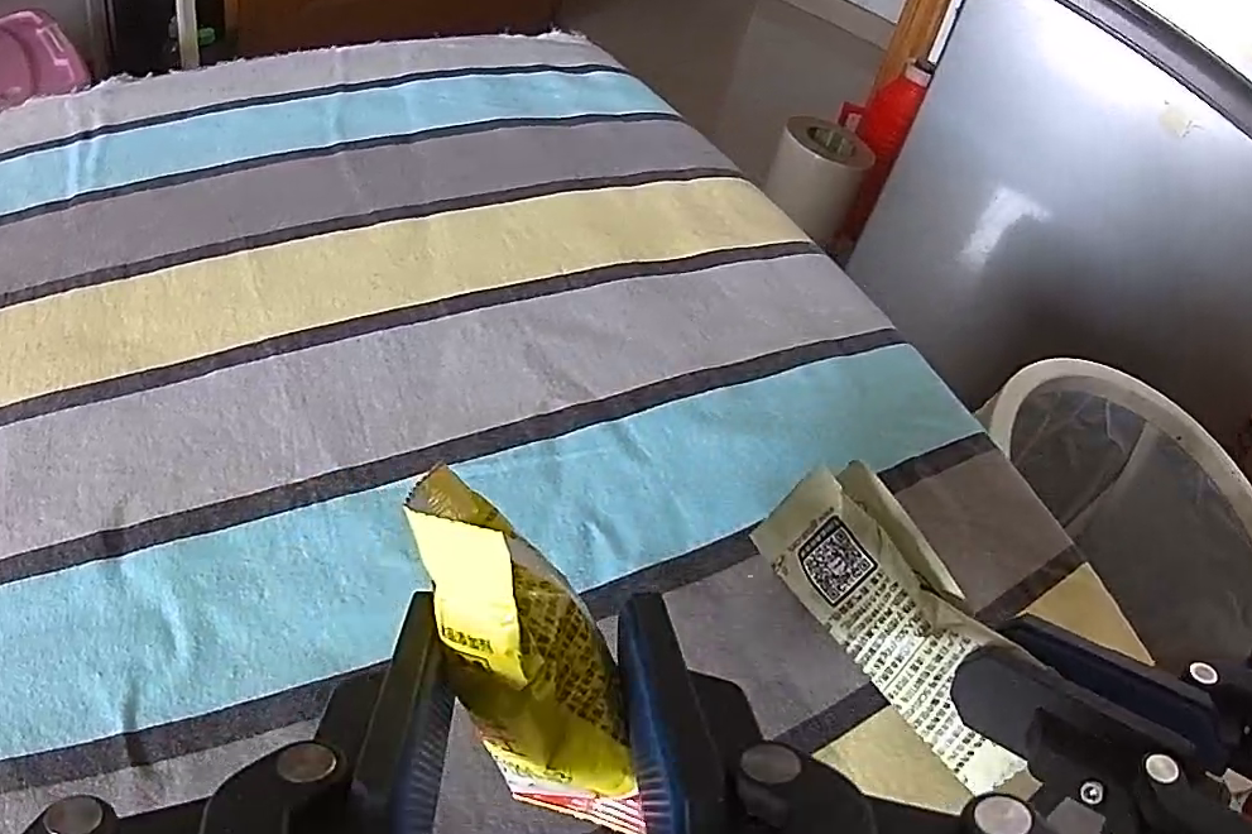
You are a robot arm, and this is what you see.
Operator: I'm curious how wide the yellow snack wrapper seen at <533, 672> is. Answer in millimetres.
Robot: 22 mm
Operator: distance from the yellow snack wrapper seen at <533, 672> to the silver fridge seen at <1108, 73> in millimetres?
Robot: 738 mm
